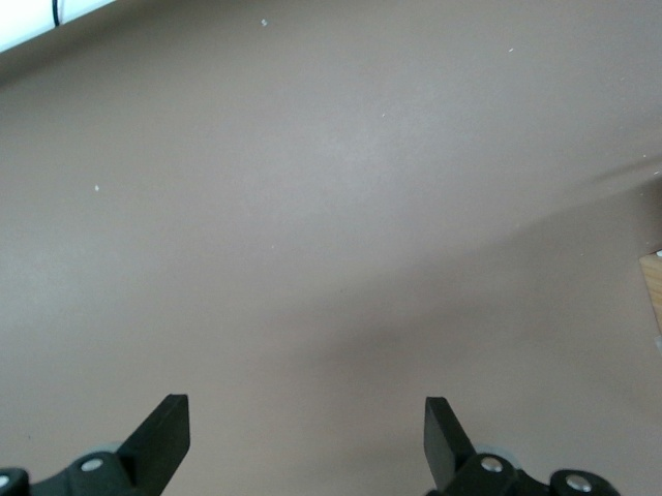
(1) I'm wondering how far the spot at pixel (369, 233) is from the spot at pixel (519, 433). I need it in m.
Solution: 0.335 m
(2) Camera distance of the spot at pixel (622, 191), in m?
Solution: 0.479 m
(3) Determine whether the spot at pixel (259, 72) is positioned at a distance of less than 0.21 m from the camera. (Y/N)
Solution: N
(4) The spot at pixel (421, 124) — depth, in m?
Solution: 0.495 m
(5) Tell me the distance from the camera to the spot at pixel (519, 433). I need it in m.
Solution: 0.530 m
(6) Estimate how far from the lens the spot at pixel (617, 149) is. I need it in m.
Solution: 0.474 m
